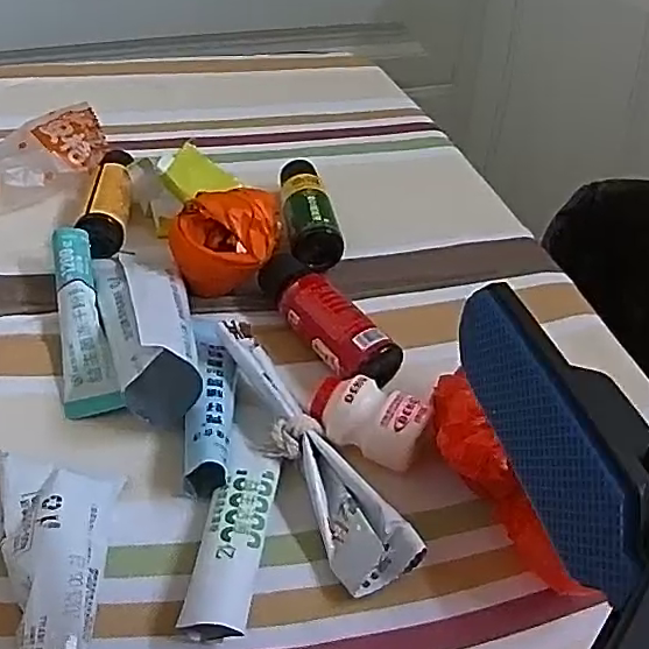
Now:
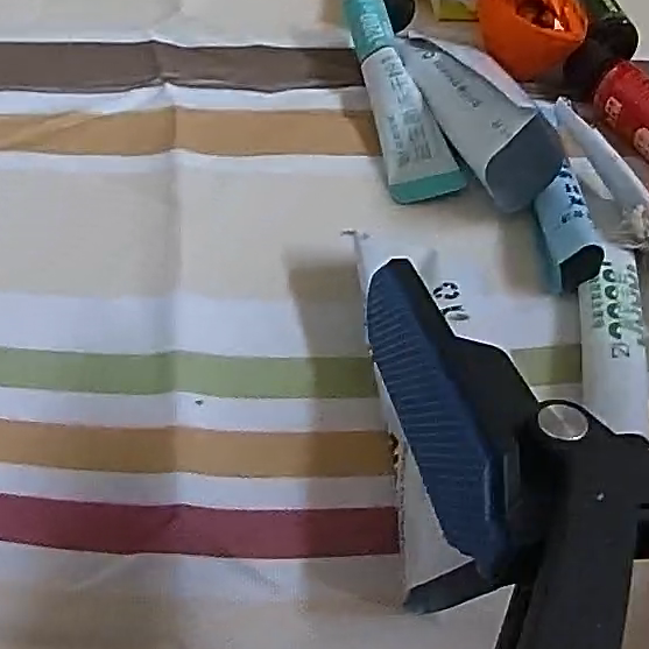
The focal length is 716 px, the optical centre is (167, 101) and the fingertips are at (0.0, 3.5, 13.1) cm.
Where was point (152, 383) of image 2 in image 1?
out of view
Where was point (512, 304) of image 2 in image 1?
[150, 507]
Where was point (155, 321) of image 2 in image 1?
out of view
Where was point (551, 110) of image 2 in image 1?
[219, 330]
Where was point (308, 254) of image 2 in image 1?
out of view
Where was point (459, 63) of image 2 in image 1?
[129, 297]
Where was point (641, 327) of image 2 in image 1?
[261, 530]
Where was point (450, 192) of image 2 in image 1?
[114, 410]
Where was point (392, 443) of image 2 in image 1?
[19, 613]
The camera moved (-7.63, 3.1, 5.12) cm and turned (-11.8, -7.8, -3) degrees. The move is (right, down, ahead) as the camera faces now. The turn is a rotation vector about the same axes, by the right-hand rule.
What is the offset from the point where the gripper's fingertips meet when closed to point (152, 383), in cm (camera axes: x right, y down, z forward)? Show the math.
Same point in image 1: out of view, so can't triangulate
Estimated depth: about 16.3 cm
Right of the camera: about -0.4 cm
Down from the camera: about 6.8 cm
From the fingertips = (right, down, depth) - fingertips = (-0.4, 6.8, 16.3) - (0.0, 3.5, 13.1) = (-0.4, 3.3, 3.2) cm
Would closing now pinch that exact spot? no
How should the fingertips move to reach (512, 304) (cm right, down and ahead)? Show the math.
Same point in image 1: (150, 507)
Lens distortion: too large to triangulate
Estimated depth: about 17.4 cm
Right of the camera: about 9.4 cm
Down from the camera: about 5.6 cm
From the fingertips = (right, down, depth) - fingertips = (9.4, 5.6, 17.4) - (0.0, 3.5, 13.1) = (9.4, 2.1, 4.3) cm
Would closing now pinch that exact spot? no
